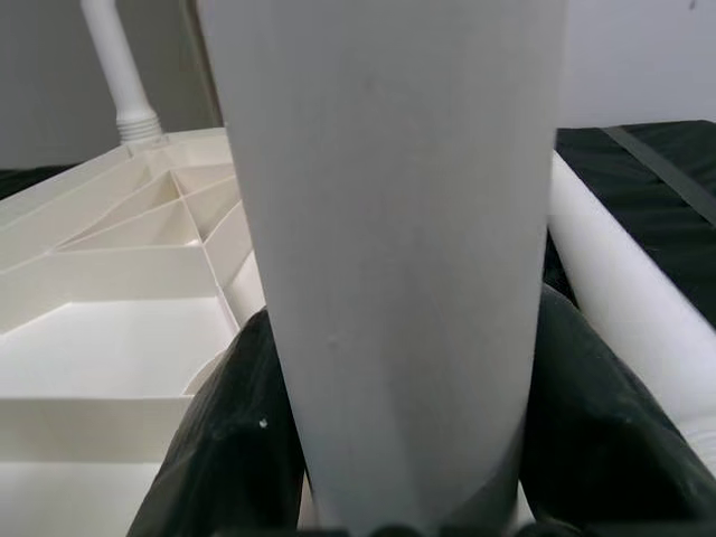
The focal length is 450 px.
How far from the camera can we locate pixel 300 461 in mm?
65

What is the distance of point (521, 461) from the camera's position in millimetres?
64

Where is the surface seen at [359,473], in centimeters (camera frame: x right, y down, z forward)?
(0.0, 2.8, 6.0)

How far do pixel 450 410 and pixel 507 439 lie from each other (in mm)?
12

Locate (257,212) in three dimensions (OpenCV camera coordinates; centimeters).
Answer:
(-1.2, -0.6, 5.6)

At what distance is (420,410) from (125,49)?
50.2 centimetres

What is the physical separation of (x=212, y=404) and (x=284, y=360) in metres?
0.011

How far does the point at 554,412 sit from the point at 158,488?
0.051m

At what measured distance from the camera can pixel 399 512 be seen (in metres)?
0.062

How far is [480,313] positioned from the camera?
0.170 feet

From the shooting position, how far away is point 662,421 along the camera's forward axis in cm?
5.6

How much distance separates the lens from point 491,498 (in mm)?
62

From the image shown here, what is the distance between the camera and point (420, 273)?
0.166 feet

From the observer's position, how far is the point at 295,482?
6.4cm

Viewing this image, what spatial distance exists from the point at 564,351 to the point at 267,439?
0.040 m

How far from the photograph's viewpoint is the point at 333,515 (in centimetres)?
6.7

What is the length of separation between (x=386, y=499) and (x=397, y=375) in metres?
0.020

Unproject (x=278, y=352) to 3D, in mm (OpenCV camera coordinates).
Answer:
(-11, 13, 63)
